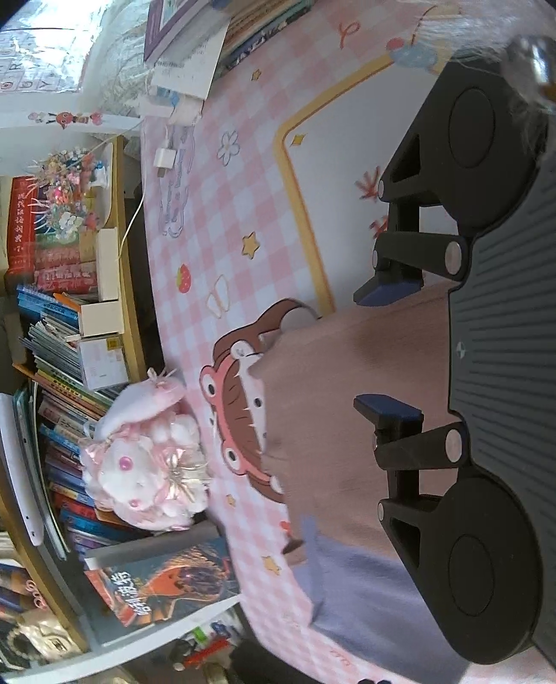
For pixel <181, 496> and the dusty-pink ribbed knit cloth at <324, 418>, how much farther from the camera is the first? About 153 millimetres.
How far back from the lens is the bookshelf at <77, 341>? About 450 millimetres.
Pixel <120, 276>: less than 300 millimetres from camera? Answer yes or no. No.
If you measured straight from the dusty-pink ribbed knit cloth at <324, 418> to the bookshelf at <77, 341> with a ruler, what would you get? About 432 millimetres.
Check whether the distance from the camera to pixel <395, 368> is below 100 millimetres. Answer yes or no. No.
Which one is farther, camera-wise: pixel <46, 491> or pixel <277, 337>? Pixel <46, 491>.
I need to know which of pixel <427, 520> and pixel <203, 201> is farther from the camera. Pixel <203, 201>.
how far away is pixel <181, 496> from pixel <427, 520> About 418 millimetres.
